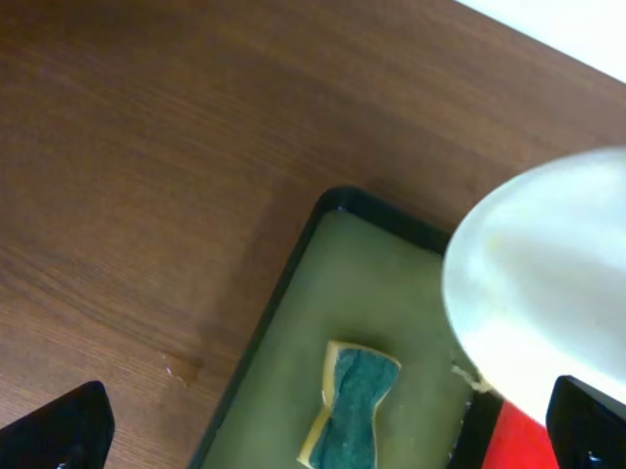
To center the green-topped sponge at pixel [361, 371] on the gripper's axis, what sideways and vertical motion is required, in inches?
right 0.9 and down 6.1
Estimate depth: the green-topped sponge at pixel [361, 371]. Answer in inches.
12.9
